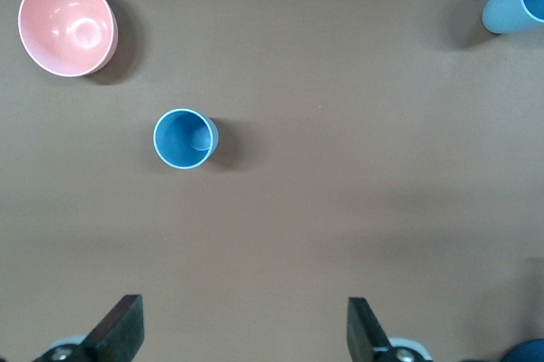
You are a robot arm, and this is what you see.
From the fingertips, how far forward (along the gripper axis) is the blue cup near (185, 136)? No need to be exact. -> About 40 cm along the axis.
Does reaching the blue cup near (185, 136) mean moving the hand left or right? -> From what I can see, left.
